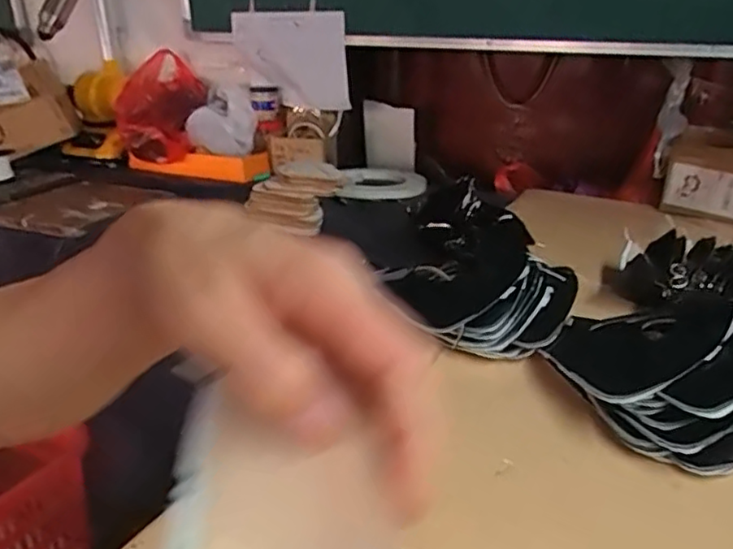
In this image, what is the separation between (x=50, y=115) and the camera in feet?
4.840

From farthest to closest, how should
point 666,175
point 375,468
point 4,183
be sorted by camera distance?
1. point 4,183
2. point 666,175
3. point 375,468

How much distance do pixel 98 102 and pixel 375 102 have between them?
72.0 cm

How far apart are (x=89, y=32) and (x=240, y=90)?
511 mm

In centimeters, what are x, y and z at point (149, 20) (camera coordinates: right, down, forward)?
(-52.9, -62.2, 159.4)

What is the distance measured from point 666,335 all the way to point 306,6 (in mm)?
1071

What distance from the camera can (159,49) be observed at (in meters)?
1.610

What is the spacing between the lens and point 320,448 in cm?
18.9

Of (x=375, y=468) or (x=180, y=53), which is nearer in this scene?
(x=375, y=468)

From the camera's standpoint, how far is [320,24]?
1.365 m

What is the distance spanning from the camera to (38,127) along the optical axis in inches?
58.50

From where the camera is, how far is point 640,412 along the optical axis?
20.31 inches

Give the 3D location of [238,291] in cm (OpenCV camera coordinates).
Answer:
(-3.9, 0.5, 19.4)

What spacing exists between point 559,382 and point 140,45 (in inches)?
57.62

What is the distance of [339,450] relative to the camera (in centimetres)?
18.7

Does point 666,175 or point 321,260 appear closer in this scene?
point 321,260

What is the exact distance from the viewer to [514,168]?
144.6 cm

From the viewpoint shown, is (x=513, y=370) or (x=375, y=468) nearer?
(x=375, y=468)

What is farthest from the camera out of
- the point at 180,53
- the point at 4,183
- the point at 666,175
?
the point at 180,53

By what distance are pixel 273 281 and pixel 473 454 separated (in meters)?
0.354

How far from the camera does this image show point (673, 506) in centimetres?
47.3

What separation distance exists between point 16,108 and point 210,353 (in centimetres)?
152.7

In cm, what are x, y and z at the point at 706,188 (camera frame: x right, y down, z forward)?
(61.4, -15.6, 109.9)
